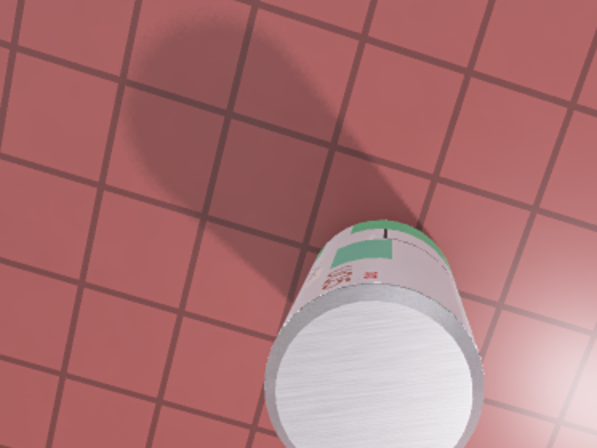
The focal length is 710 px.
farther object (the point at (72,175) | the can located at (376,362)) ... the point at (72,175)
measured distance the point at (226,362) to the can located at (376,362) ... 15 centimetres
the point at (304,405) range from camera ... 21 centimetres
